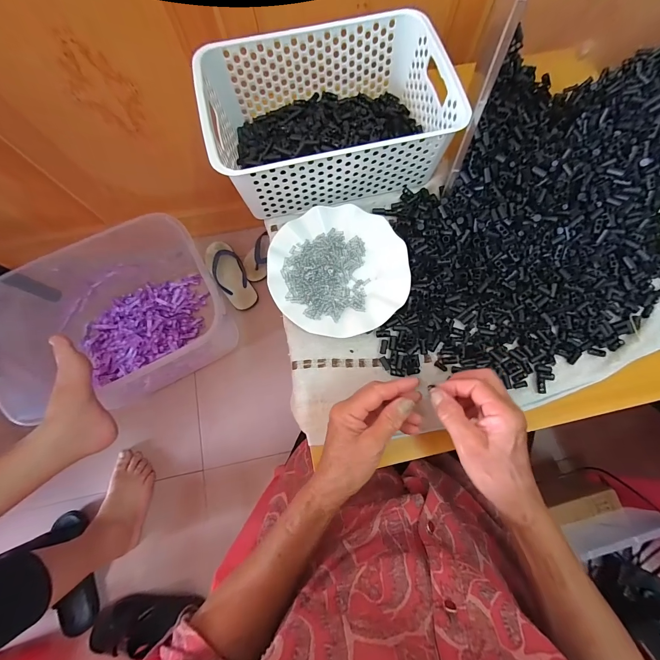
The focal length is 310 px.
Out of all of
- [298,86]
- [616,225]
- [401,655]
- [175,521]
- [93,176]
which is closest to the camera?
[401,655]

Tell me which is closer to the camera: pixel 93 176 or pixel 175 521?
pixel 93 176

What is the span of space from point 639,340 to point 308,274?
0.436m

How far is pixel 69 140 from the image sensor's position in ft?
2.009

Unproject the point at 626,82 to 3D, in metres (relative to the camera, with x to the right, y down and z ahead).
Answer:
(0.369, -0.308, 0.371)

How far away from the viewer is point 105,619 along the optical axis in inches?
29.33

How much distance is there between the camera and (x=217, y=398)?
0.919 meters

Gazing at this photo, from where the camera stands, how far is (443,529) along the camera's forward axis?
1.123 feet

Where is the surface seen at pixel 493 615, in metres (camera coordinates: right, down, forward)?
(0.136, 0.236, 0.260)

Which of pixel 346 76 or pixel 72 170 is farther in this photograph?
pixel 72 170

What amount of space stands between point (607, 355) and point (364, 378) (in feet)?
1.023

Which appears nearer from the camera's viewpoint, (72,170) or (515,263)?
(515,263)

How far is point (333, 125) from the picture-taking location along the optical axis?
1.417 feet

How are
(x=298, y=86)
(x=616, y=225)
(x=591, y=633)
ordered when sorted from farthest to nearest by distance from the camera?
(x=298, y=86), (x=616, y=225), (x=591, y=633)

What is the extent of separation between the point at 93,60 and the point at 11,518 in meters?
0.913

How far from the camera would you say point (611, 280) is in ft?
1.326

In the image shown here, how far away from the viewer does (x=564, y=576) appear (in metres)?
0.271

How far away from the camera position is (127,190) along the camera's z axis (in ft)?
2.519

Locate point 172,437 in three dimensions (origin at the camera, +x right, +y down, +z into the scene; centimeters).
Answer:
(-41.7, 28.4, 85.8)

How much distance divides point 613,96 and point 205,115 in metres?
0.506

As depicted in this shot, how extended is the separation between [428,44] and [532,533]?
0.567 metres

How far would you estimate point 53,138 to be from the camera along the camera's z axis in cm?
60.3

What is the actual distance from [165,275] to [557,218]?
0.983 m
